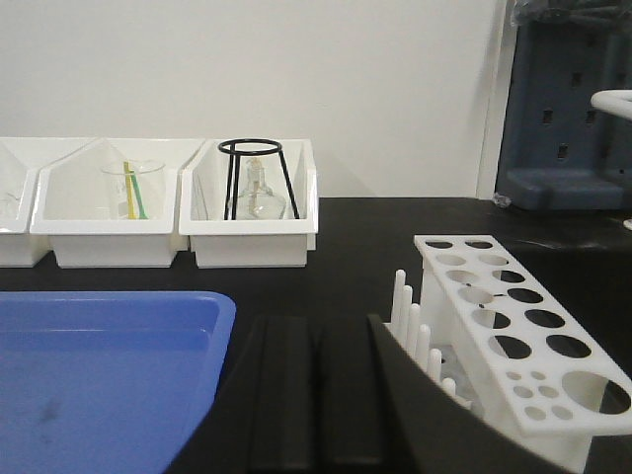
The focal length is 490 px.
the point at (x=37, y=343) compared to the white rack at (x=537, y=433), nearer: white rack at (x=537, y=433)
